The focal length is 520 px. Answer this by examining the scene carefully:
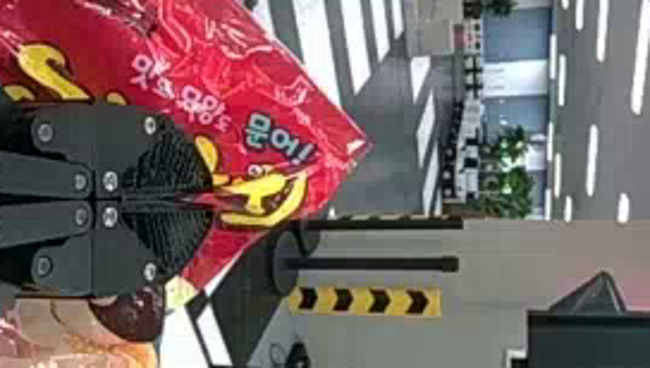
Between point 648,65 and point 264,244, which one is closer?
point 264,244

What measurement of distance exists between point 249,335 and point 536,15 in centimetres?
1308.2

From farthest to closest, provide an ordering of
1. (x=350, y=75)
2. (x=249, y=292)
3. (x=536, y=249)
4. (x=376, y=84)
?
1. (x=376, y=84)
2. (x=350, y=75)
3. (x=536, y=249)
4. (x=249, y=292)

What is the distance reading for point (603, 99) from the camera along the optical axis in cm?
750.6

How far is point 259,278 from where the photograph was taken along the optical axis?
244.7 cm

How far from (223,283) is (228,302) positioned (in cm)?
9.6

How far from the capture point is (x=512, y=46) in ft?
44.335

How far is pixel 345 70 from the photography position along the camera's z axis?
3801 millimetres

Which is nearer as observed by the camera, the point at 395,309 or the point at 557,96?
the point at 395,309

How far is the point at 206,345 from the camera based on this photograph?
2.015m

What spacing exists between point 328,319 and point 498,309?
87.8 centimetres

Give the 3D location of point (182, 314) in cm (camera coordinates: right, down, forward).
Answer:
(-15.2, 14.2, 57.4)

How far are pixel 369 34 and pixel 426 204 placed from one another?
3578 millimetres

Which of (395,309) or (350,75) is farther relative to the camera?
(350,75)

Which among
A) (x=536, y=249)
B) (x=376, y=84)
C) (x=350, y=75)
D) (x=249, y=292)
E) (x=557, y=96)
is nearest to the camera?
(x=249, y=292)

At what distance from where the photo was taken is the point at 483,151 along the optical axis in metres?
10.529

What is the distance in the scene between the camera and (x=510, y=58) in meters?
13.639

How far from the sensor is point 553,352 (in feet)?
5.169

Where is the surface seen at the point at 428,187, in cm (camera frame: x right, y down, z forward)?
(160.3, 5.8, 784.4)

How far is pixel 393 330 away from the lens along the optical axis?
2619 millimetres

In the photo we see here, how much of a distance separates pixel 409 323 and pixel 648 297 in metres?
1.120

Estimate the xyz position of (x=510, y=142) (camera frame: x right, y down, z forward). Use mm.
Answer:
(3858, -871, 10487)

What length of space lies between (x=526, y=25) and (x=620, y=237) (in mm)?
11975
